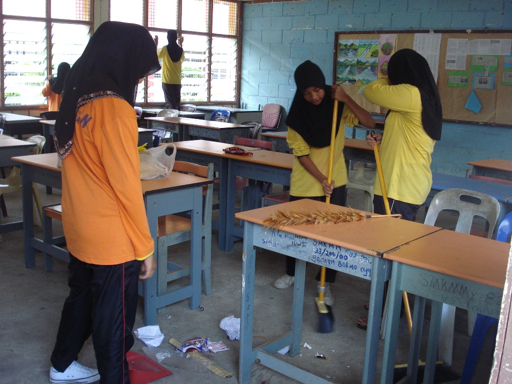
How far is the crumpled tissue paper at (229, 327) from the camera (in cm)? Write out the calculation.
Edges: (232, 315), (232, 340)
Physical size ≈ 14.3 cm
Apparent size = 340 - 315 = 25 px
Focal length ≈ 510 px
Distance from the camera = focal length · physical size / apparent size = 510 · 14.3 / 25 = 291.7 cm
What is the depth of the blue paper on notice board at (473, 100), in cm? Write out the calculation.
Edges: (473, 90), (465, 108)
Physical size ≈ 29.3 cm
Apparent size = √((473 - 465)² + (108 - 90)²) = 20 px
Distance from the camera = focal length · physical size / apparent size = 510 · 29.3 / 20 = 747.1 cm
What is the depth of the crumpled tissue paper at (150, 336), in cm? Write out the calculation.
Edges: (135, 335), (164, 335)
Physical size ≈ 16.3 cm
Apparent size = 164 - 135 = 29 px
Distance from the camera = focal length · physical size / apparent size = 510 · 16.3 / 29 = 286.7 cm
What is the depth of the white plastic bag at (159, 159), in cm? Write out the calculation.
Edges: (139, 160), (175, 160)
Physical size ≈ 21.9 cm
Apparent size = 175 - 139 = 36 px
Distance from the camera = focal length · physical size / apparent size = 510 · 21.9 / 36 = 310.2 cm
